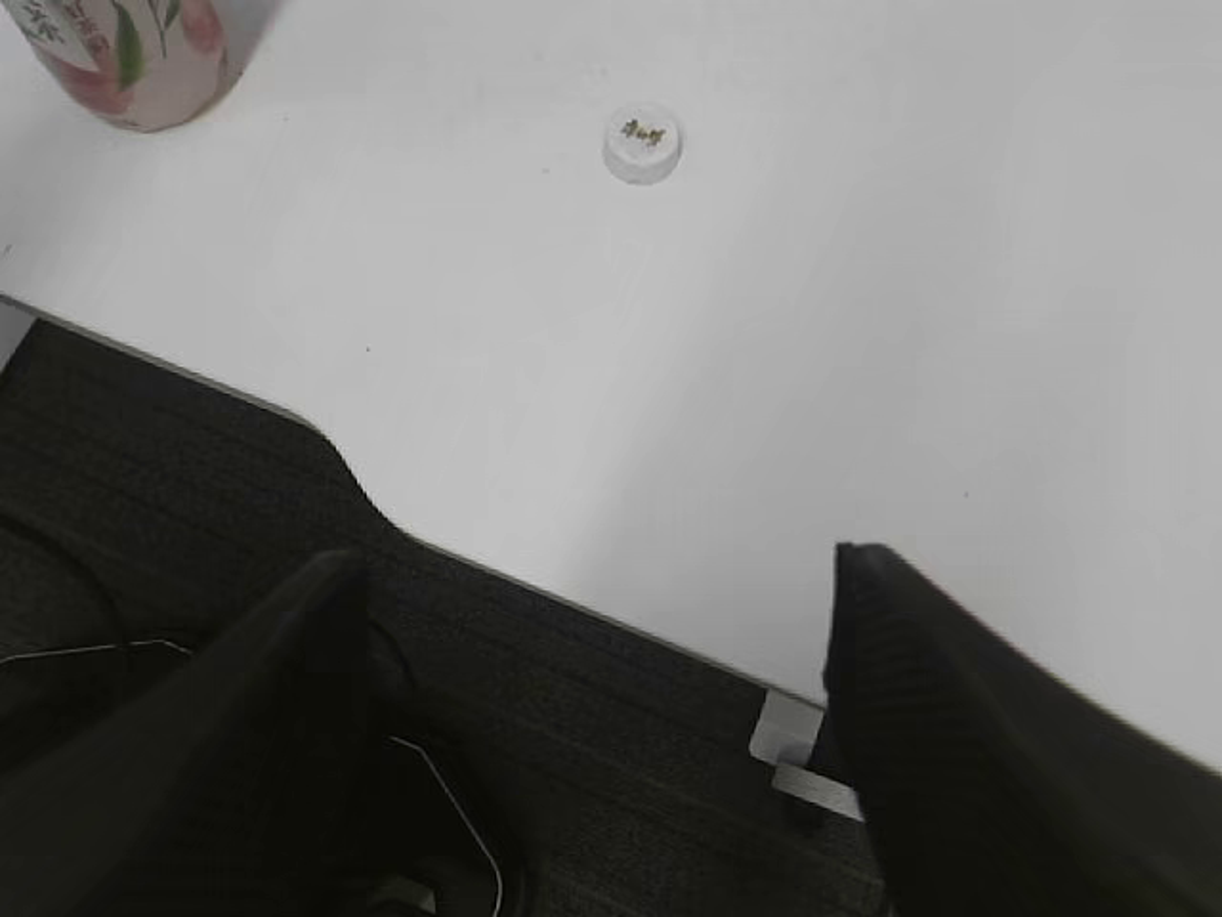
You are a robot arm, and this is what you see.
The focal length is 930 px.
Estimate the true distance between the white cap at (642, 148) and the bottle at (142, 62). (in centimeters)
The distance is about 17.8 cm.
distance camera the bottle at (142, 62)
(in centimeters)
32.9 cm from the camera.
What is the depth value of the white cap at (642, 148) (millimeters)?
About 350 mm.
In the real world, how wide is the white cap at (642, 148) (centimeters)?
Somewhere near 2.8 cm.
